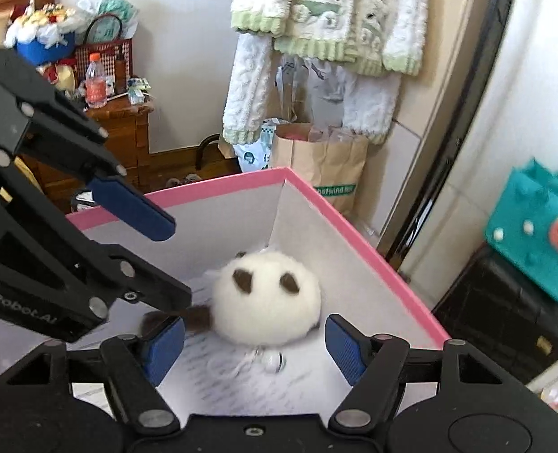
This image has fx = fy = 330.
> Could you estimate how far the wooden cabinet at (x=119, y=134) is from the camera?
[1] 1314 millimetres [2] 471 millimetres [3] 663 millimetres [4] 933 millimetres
[4] 933 millimetres
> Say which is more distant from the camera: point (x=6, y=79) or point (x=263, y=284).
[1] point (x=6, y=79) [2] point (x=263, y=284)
[2] point (x=263, y=284)
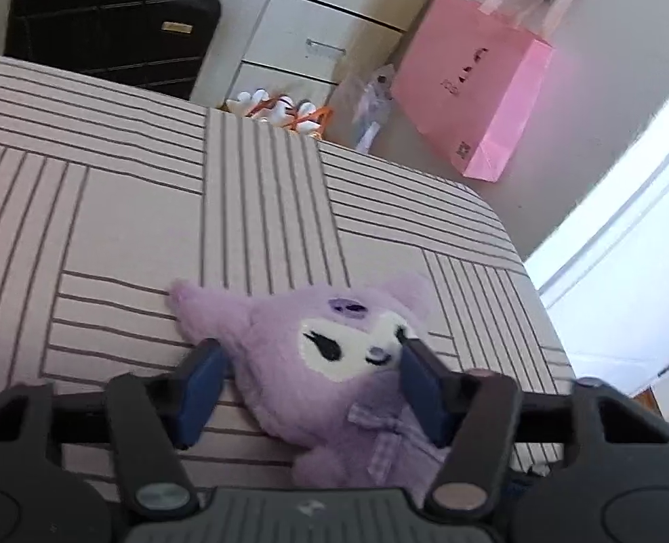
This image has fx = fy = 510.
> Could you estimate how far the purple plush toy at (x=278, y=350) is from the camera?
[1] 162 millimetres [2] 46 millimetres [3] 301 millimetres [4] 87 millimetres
[1] 162 millimetres
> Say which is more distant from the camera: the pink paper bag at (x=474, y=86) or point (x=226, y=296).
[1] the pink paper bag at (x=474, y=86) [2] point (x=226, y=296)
[1] the pink paper bag at (x=474, y=86)
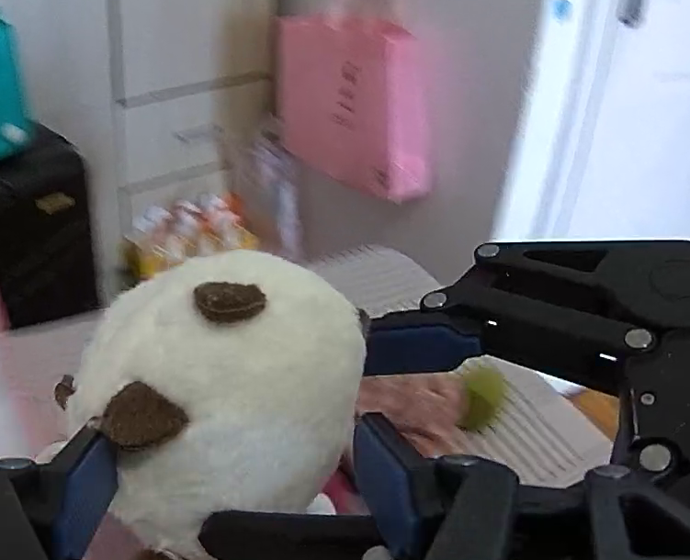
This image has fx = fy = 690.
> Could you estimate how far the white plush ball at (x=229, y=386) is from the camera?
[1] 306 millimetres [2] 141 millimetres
[2] 141 millimetres
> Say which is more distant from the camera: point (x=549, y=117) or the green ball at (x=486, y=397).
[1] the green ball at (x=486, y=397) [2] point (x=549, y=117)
[2] point (x=549, y=117)
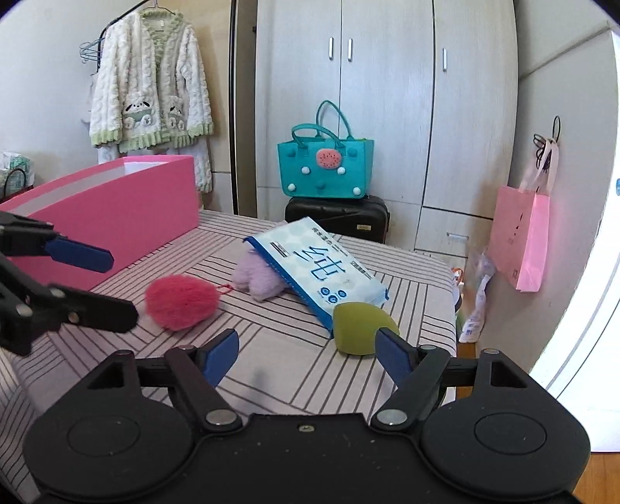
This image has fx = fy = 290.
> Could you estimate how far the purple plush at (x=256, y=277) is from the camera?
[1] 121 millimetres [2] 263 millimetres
[2] 263 millimetres
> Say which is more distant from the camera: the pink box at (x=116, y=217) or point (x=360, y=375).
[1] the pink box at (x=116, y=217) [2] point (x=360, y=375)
[1] the pink box at (x=116, y=217)
